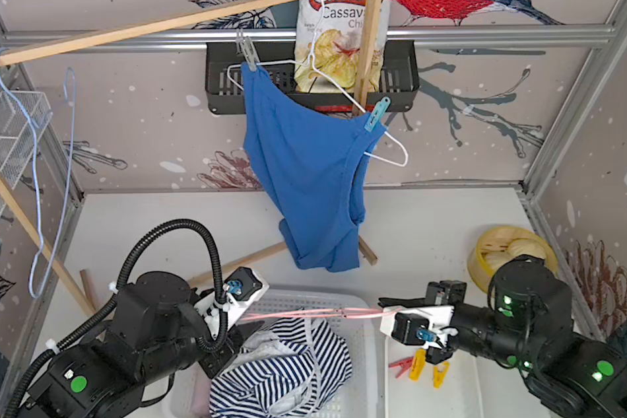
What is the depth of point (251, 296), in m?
0.565
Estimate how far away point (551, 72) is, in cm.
106.7
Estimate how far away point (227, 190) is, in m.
1.263
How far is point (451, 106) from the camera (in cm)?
114.7
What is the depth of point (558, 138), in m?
1.133
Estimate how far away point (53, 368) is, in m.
0.464
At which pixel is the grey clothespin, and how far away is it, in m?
(253, 59), 0.817 m
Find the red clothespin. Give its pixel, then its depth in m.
(403, 365), 0.918 m
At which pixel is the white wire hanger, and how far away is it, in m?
(230, 67), 0.878 m
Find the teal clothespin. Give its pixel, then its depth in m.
(377, 111), 0.708 m
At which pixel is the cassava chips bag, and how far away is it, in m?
(331, 31), 0.871 m
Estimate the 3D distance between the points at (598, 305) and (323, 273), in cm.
59.7
